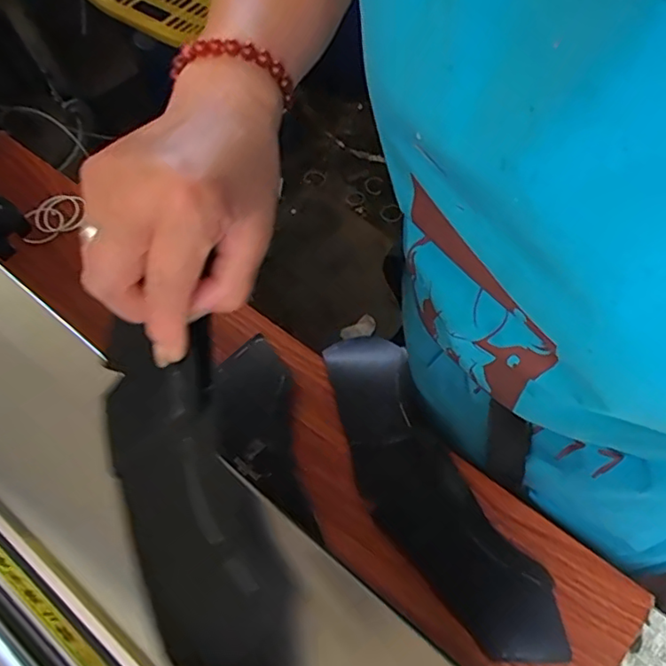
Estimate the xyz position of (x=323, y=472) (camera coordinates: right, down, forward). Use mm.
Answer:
(-8, 117, 496)

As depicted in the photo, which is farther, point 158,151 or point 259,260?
point 259,260

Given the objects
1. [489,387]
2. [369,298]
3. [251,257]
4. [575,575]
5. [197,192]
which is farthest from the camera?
[369,298]

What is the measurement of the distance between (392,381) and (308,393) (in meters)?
0.077

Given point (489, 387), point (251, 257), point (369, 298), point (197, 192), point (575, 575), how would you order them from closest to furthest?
point (197, 192) → point (251, 257) → point (489, 387) → point (575, 575) → point (369, 298)

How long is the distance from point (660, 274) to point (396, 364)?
0.391 m

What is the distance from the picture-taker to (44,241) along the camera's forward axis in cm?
63.7

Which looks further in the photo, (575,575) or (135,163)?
(575,575)

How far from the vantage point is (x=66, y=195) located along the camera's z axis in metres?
0.665

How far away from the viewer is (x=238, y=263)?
27.9cm

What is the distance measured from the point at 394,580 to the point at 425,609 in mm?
31

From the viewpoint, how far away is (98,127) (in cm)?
130.8

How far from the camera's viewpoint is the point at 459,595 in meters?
0.458

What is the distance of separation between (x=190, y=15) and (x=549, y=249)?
1320mm

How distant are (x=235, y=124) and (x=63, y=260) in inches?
17.40

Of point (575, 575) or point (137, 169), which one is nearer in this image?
point (137, 169)

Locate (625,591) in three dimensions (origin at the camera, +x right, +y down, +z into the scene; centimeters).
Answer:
(22.4, 19.8, 44.4)

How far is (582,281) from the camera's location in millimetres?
175

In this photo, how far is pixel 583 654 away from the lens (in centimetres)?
43.1

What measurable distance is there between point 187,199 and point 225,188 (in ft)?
0.062

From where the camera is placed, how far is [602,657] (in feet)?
1.412

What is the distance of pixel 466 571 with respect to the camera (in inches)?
18.27

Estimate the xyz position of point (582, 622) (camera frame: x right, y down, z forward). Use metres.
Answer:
(0.188, 0.219, 0.439)
